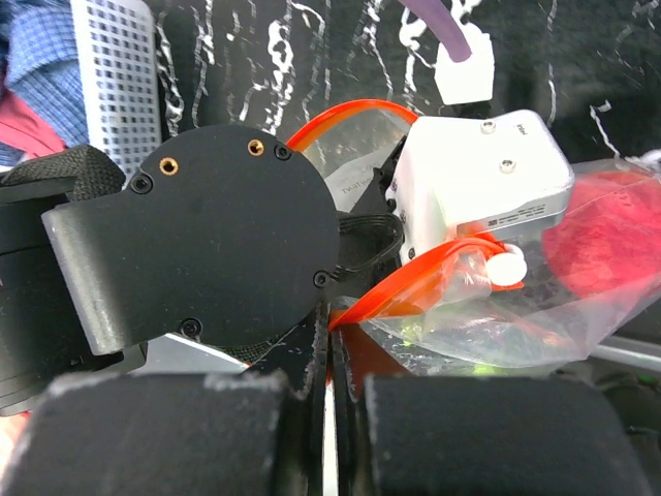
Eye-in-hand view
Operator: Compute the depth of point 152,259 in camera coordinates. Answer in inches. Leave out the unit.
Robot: 4.2
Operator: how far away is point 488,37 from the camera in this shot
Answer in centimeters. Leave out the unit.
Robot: 28.3
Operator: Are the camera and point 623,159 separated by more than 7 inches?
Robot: yes
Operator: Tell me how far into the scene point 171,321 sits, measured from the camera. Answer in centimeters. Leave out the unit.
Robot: 10.9
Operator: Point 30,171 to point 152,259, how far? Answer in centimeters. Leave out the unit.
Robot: 7.7
